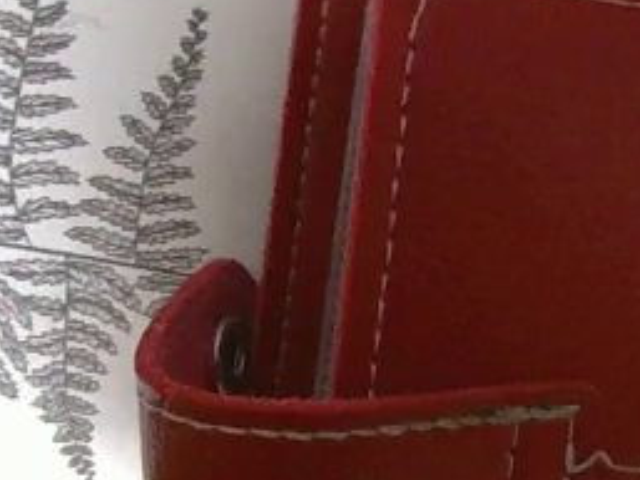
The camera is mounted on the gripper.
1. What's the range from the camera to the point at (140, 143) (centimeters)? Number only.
12.7
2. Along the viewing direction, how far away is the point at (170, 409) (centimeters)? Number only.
7.8
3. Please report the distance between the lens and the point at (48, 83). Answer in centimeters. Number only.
12.7
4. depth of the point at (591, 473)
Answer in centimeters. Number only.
8.9
